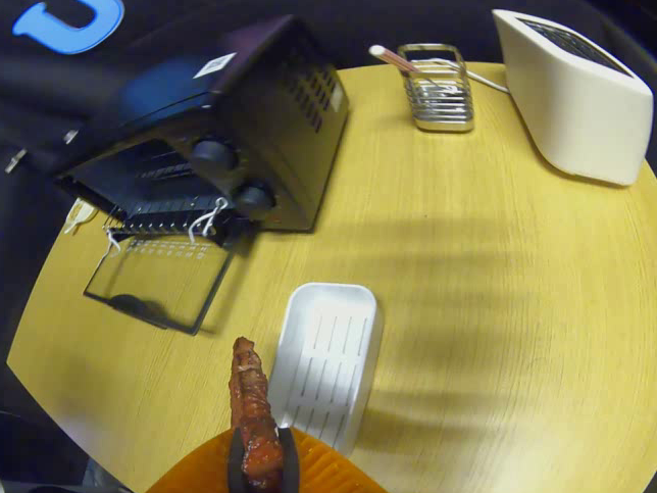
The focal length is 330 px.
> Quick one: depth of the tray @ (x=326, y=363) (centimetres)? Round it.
It's 26 centimetres away.
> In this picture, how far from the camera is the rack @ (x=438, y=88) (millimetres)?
About 329 millimetres.
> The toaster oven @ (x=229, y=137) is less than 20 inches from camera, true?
Yes.
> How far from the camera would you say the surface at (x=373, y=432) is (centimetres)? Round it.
Looks like 22 centimetres.
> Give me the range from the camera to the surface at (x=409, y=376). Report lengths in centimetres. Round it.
I'd estimate 24 centimetres.
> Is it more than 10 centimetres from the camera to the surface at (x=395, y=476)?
Yes.
